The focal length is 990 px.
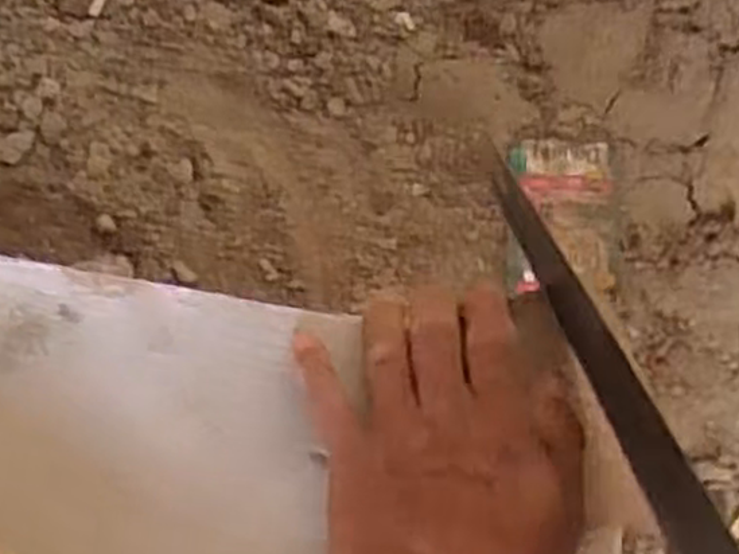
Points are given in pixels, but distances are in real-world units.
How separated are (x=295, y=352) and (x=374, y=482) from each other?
65 millimetres

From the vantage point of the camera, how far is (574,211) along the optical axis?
648 mm

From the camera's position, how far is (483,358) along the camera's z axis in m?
0.383

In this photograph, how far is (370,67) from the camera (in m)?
0.692

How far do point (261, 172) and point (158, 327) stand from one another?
0.274 m

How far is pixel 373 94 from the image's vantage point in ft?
2.252

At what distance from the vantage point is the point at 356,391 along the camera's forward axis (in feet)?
1.282

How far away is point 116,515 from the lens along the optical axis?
1.317ft

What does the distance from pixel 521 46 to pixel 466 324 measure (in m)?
0.351

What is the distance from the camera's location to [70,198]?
2.203 ft

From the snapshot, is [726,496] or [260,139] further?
[260,139]

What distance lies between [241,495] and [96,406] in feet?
0.232

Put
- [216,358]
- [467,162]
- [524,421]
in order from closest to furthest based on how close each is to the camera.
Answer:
[524,421]
[216,358]
[467,162]

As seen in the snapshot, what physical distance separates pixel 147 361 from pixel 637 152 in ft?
1.265

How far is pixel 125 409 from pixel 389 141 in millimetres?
325

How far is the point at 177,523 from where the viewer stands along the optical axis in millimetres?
398

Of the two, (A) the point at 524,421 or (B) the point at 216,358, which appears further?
(B) the point at 216,358

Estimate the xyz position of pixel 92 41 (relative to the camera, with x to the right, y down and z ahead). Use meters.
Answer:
(-0.198, -0.169, 0.703)

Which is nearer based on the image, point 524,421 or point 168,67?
point 524,421

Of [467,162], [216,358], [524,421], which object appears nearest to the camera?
[524,421]

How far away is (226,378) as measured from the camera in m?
0.409

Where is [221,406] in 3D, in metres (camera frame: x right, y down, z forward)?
(-0.061, 0.053, 0.407)

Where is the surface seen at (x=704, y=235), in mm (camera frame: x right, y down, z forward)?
(217, -27, 638)
